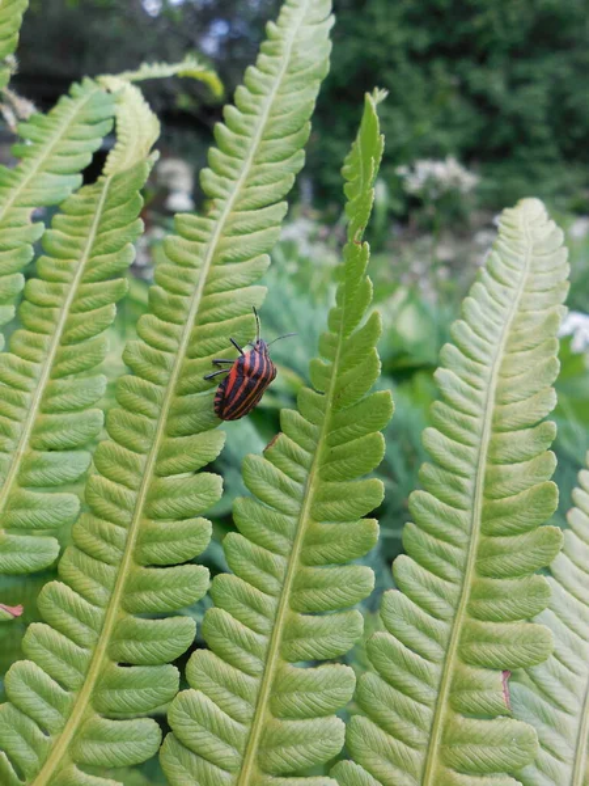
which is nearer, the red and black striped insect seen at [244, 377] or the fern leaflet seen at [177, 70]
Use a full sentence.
When the red and black striped insect seen at [244, 377] and the fern leaflet seen at [177, 70] are compared by distance to the camera, the closer is the red and black striped insect.

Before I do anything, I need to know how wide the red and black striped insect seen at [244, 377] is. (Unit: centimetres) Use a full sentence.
The span of the red and black striped insect seen at [244, 377] from edge to edge is 0.6 centimetres.

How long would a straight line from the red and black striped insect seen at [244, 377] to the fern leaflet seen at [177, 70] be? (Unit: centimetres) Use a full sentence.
The distance from the red and black striped insect seen at [244, 377] to the fern leaflet seen at [177, 70] is 4.9 centimetres.

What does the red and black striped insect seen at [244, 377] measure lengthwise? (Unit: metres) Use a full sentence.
Measured along its longest side, the red and black striped insect seen at [244, 377] is about 0.013 metres.

